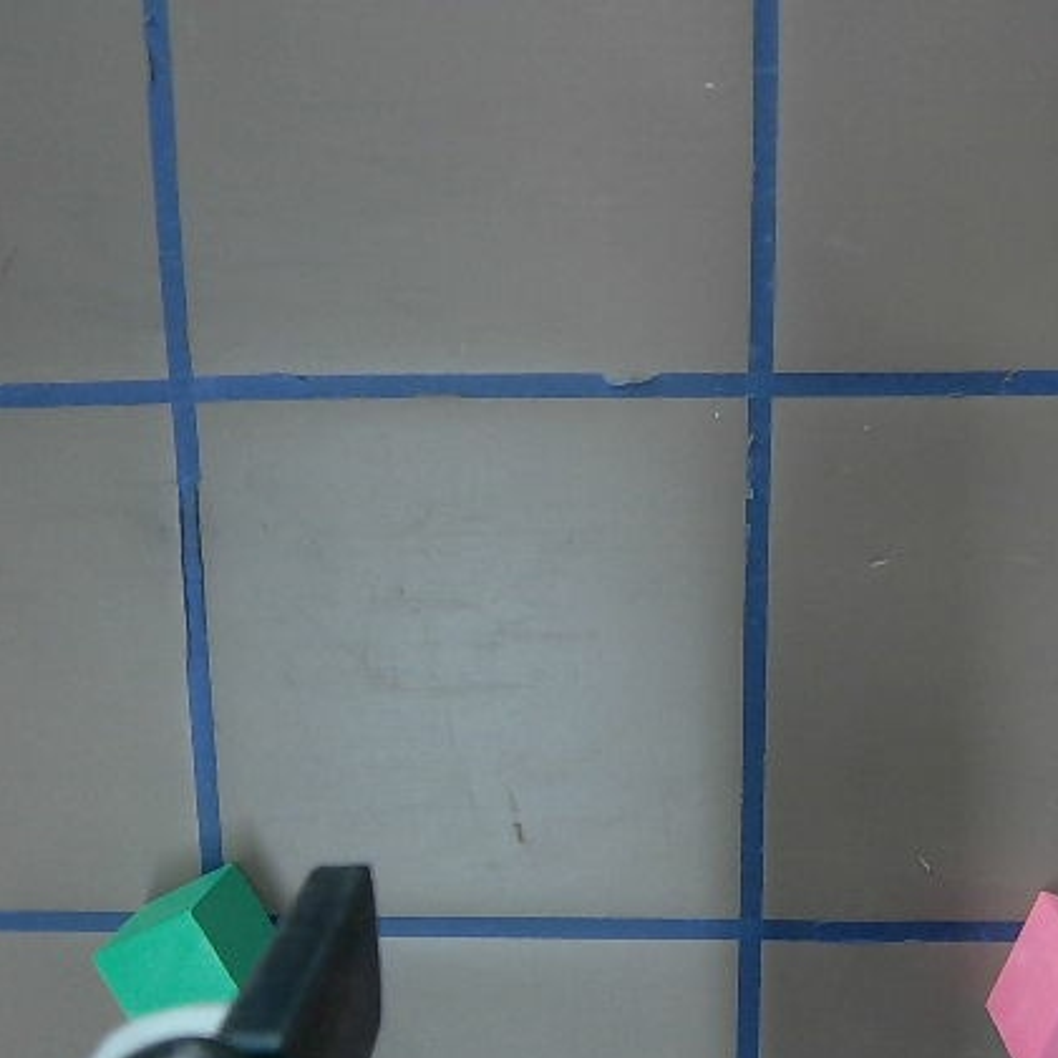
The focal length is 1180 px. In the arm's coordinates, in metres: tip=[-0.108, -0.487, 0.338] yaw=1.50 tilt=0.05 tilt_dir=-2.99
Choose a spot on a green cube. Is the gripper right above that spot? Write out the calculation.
Green cube: at (195, 945)
Where the gripper would land: (699, 570)
Gap right in the picture: about -0.205 m
Gap up in the picture: about -0.145 m
Picture right, in the arm's axes = (cos(yaw), sin(yaw)) = (cos(1.50), sin(1.50)) = (0.071, 0.997)
Picture up, in the arm's axes = (-sin(yaw), cos(yaw)) = (-0.997, 0.071)
Move = gap right * picture right + gap up * picture up = -0.205 * (0.071, 0.997) + (-0.145) * (-0.997, 0.071) = (0.130, -0.215) m
Goal = tip + move = (-0.108, -0.487) + (0.130, -0.215) = (0.022, -0.702) m
Length of the move = sqrt(0.130^2 + (-0.215)^2) = 0.251 m
Lined up (within 0.02 m)? 0.251 >= 0.02, so no
